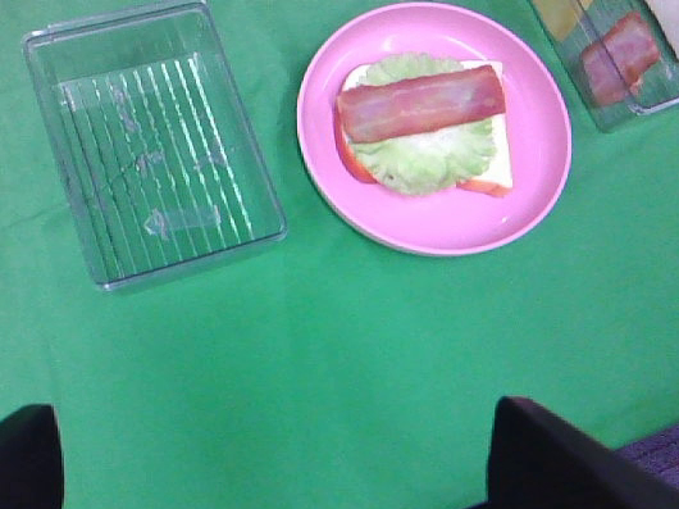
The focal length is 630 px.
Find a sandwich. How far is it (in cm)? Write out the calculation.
Position in the image: (420, 127)
Edges: (335, 124), (505, 124)
Apparent size = 505 − 335 = 170 px
Actual size ≈ 13.2 cm
Distance from the camera = focal length × actual size ÷ apparent size = 630 × 13.2 ÷ 170 = 48.9 cm
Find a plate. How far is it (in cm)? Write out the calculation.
Position in the image: (454, 221)
Edges: (297, 129), (569, 129)
Apparent size = 569 − 297 = 272 px
Actual size ≈ 20.9 cm
Distance from the camera = focal length × actual size ÷ apparent size = 630 × 20.9 ÷ 272 = 48.4 cm
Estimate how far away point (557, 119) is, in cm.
49.0
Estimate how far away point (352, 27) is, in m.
0.485
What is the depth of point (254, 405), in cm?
44.0
